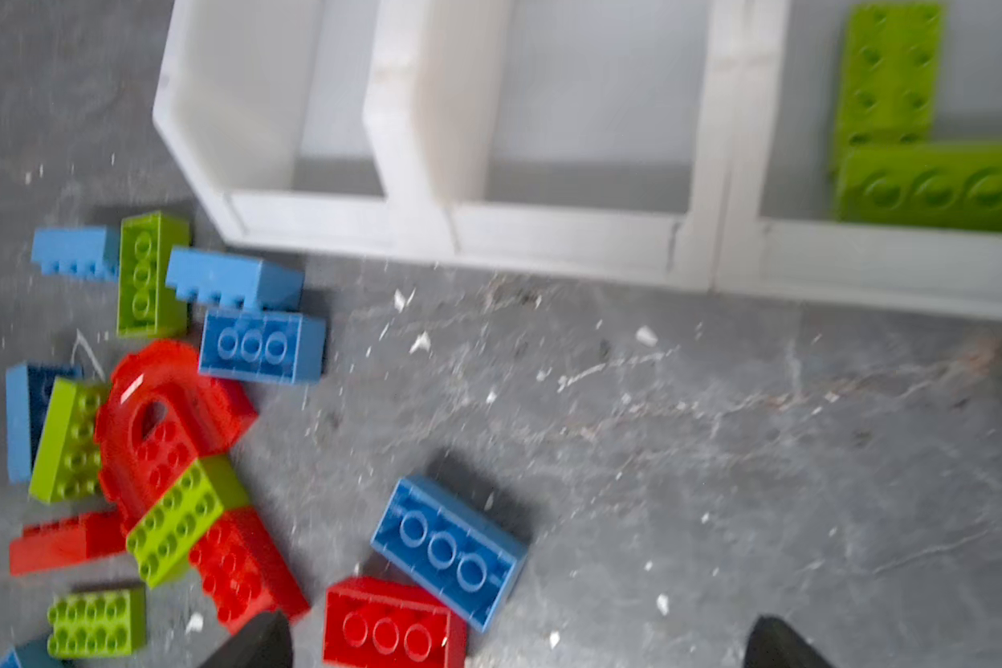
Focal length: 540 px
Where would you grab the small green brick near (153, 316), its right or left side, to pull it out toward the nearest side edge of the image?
left
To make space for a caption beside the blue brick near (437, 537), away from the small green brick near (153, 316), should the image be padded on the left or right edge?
right
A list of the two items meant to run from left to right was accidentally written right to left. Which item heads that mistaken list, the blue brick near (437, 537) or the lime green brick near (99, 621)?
the blue brick
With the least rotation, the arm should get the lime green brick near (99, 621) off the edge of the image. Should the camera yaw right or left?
right
